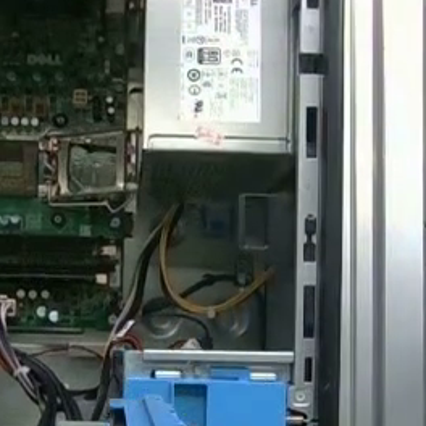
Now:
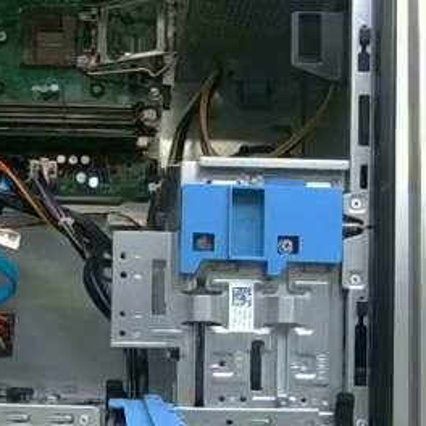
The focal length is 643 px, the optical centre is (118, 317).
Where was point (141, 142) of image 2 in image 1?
[100, 280]
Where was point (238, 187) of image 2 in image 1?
[180, 382]
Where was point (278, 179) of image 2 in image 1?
[222, 370]
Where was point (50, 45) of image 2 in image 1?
[10, 175]
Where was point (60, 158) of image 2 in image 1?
[20, 293]
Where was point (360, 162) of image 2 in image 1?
[305, 354]
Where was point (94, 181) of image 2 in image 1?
[54, 315]
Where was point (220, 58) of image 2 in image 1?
[179, 196]
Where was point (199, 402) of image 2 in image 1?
out of view
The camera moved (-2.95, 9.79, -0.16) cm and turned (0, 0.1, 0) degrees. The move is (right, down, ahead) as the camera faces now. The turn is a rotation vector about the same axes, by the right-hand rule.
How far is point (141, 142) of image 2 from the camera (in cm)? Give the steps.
Same point in image 1: (100, 280)
Lens distortion: small
With the camera's turn undone = (100, 280) rotated by (0, -0.1, 0) degrees = (99, 280)
Parallax in y = 280 - 142 = 138 px
Pixels from centre = 280 - 317 = -37 px
Depth = (focal length * move down - pixels from centre * move ahead) / parallax = (643 * 9.79 - (-37) * (-0.16)) / 138 = (6294.97 - 5.92) / 138 = 6289.05 / 138 = 45.6 cm
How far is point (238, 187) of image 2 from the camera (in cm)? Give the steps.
Same point in image 1: (180, 382)
Lens distortion: small
With the camera's turn undone = (180, 382) rotated by (0, -0.1, 0) degrees = (179, 382)
Parallax in y = 382 - 187 = 195 px
Pixels from centre = 382 - 317 = 65 px
Depth = (focal length * move down - pixels from centre * move ahead) / parallax = (643 * 9.79 - 65 * (-0.16)) / 195 = (6294.97 - (-10.4)) / 195 = 6305.37 / 195 = 32.3 cm
